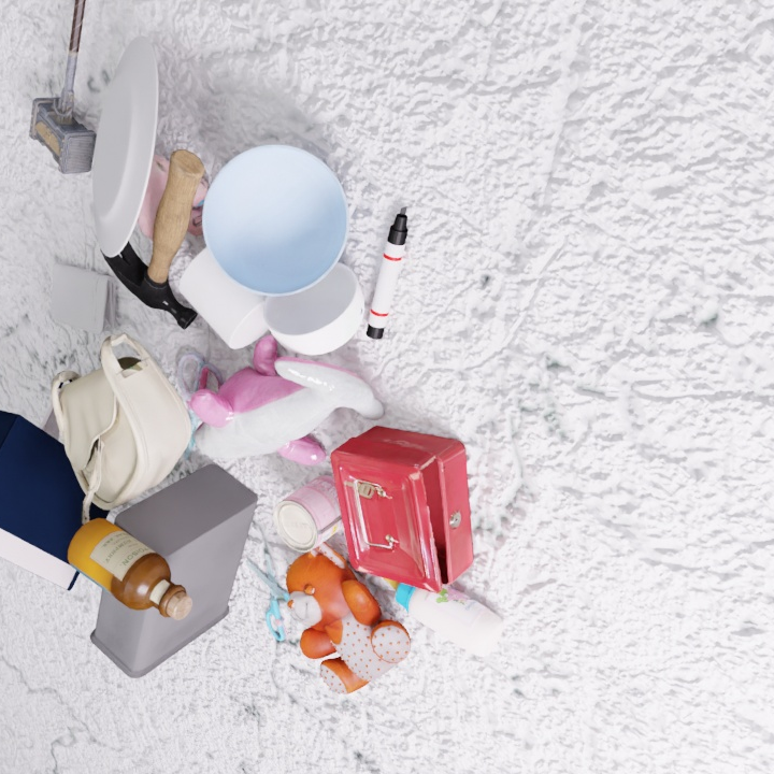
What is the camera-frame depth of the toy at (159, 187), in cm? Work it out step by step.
Edge pixels: (152, 158), (152, 235)
Real size across the view: about 8.9 cm
Size in the image = 235 - 158 = 77 px
Focal length: about 990 px
Depth = focal length * real size / size in the image = 990 * 8.9 / 77 = 114.4 cm
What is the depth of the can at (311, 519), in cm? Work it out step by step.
Edge pixels: (277, 534), (338, 499)
Real size across the view: about 8.2 cm
Size in the image = sqrt((338 - 277)^2 + (534 - 499)^2) = 70 px
Depth = focal length * real size / size in the image = 990 * 8.2 / 70 = 116.0 cm
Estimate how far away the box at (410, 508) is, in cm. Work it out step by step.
Edge pixels: (402, 429), (402, 582)
Real size across the view: about 16.4 cm
Size in the image = 582 - 429 = 153 px
Depth = focal length * real size / size in the image = 990 * 16.4 / 153 = 106.1 cm
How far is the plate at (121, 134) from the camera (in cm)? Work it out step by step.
Edge pixels: (138, 37), (110, 256)
Real size across the view: about 24.6 cm
Size in the image = sqrt((138 - 110)^2 + (256 - 37)^2) = 221 px
Depth = focal length * real size / size in the image = 990 * 24.6 / 221 = 110.2 cm
